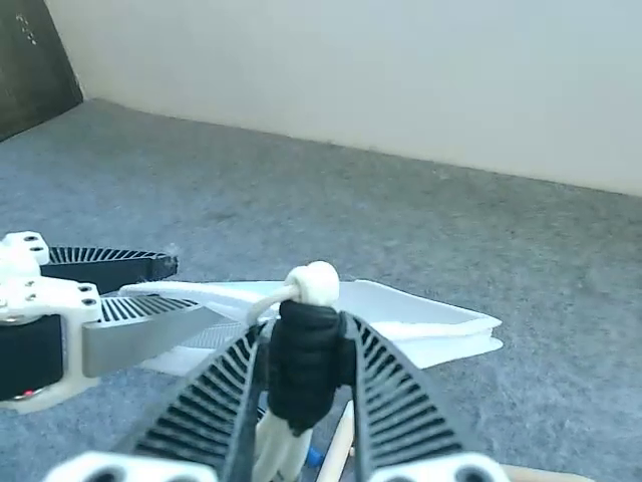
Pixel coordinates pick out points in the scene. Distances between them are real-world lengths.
1. What's the distance between pixel [58, 442] and pixel [125, 393]? Tell me briefly.
From pixel [58, 442] to pixel [125, 393] it is 49 mm.
2. Where along the depth axis is pixel [125, 393], counting from the camera? Tell me briefly.
The picture puts pixel [125, 393] at a depth of 327 mm.
3. Which one's nearer, pixel [563, 17] or pixel [58, 442]? Use a full sentence.
Comparing pixel [563, 17] and pixel [58, 442], the smaller distance from the camera belongs to pixel [58, 442].
4. quick check: pixel [258, 334] or pixel [378, 161] closer to cam? Tell me briefly.
Depth-wise, of pixel [258, 334] and pixel [378, 161], the nearer is pixel [258, 334].
